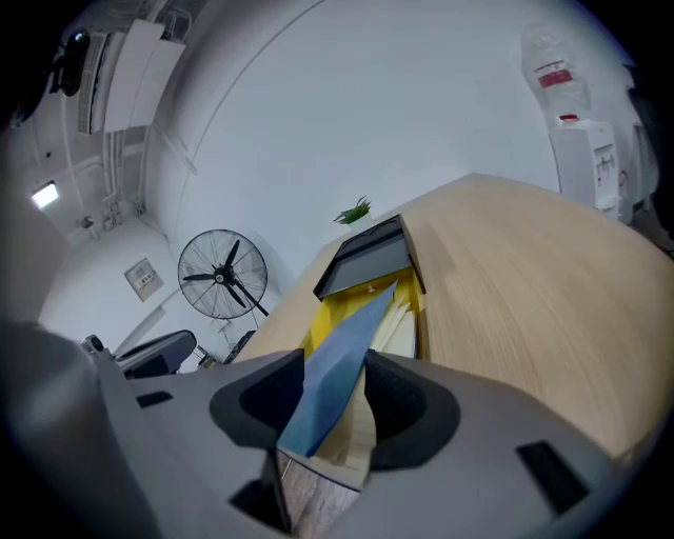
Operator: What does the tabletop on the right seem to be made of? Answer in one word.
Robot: Wood
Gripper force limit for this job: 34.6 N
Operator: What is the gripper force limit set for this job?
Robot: The gripper force limit is 34.6 N.
Operator: From the camera, how far is pixel (335, 260) in mm? Return JSON.
Robot: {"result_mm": 421}
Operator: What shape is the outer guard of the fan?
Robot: The fan's outer guard is round.
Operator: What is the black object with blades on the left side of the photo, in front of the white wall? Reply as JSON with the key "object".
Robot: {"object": "fan"}
Operator: What distance separates the yellow box at pixel (334, 307) from the camera in mm? Return JSON.
Robot: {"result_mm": 347}
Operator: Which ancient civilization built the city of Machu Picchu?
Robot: Machu Picchu was built by the Inca civilization.
